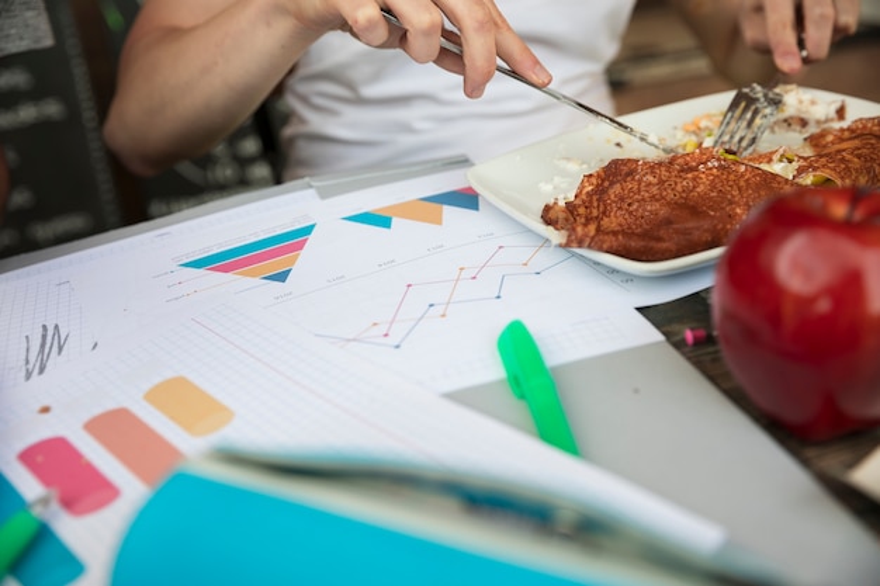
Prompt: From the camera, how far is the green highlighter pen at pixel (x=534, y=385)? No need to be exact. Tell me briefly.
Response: 57 cm.

